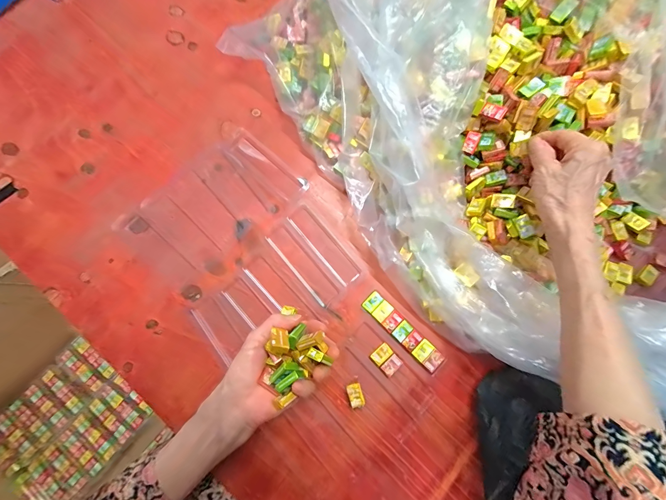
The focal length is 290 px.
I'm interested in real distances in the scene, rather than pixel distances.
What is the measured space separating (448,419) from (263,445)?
225 millimetres

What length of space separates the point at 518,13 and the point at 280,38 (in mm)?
317

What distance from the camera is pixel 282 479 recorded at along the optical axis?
0.334 m

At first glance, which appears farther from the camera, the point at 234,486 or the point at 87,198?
the point at 87,198

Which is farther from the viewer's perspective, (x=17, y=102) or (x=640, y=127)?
(x=17, y=102)

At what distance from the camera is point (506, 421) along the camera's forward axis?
306 millimetres

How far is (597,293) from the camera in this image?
0.225m

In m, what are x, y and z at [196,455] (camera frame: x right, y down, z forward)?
(-0.128, 0.192, 0.268)

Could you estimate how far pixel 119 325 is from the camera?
36.5 centimetres

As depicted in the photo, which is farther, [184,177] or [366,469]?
[184,177]

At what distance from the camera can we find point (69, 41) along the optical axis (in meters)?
0.452

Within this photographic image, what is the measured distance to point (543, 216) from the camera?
26.8 centimetres

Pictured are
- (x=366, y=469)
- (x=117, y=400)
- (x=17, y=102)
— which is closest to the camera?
(x=366, y=469)

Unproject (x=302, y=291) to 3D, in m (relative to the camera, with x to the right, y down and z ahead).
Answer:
(-0.039, 0.054, 0.369)

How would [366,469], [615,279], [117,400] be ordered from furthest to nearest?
[117,400]
[615,279]
[366,469]

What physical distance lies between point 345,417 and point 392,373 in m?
0.076

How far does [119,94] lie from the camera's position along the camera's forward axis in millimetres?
435

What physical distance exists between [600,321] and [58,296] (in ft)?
1.919

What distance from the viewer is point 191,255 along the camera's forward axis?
1.255 ft

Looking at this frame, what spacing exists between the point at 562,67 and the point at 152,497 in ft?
2.117

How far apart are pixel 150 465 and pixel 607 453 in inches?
14.92

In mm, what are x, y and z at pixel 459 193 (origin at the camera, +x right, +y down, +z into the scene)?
(165, -74, 370)

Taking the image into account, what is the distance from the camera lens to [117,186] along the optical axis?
0.394 m
